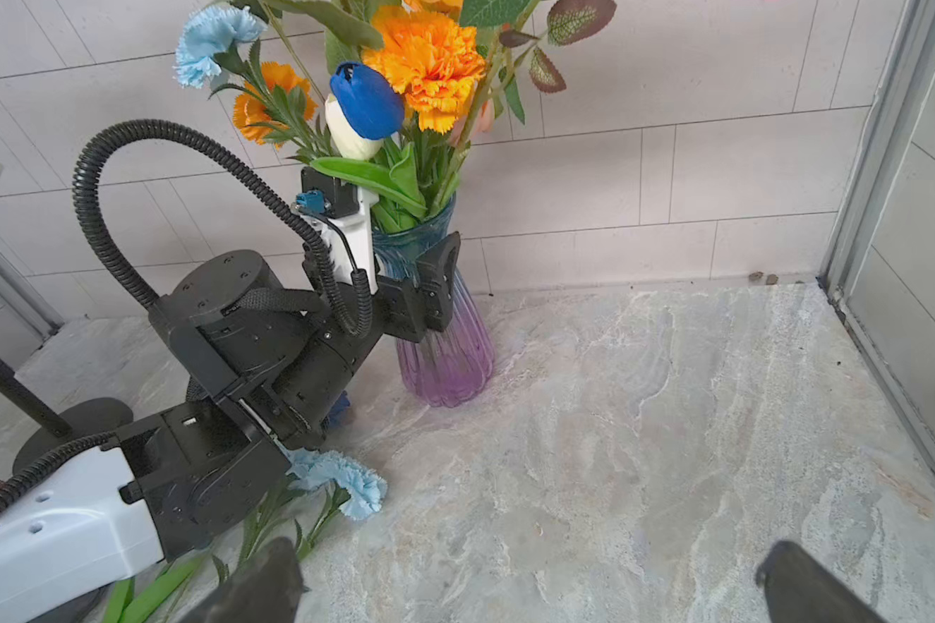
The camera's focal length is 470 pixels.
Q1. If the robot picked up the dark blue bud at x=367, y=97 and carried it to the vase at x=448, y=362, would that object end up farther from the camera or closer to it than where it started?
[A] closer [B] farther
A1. B

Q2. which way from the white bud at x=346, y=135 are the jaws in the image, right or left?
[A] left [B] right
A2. B

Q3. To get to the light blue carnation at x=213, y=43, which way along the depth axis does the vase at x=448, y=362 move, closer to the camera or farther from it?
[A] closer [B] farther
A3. A

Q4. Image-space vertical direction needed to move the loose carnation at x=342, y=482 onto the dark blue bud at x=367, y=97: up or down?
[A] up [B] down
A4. A

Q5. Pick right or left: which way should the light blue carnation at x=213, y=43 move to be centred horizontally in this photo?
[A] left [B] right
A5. B

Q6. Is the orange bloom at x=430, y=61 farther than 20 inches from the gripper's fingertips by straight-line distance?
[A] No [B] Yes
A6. A

